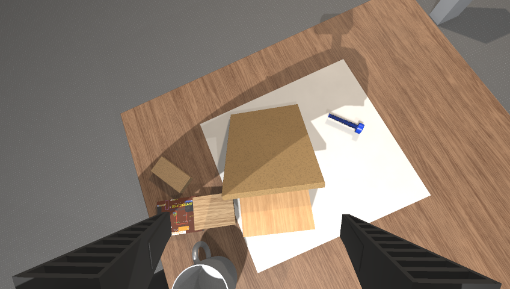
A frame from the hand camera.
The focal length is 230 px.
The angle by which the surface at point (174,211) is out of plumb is 90 deg.
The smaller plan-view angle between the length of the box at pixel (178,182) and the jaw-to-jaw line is 34 deg.
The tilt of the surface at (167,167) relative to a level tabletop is 0 deg.
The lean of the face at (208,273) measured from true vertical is 90 deg.
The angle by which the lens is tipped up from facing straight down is 16 deg.
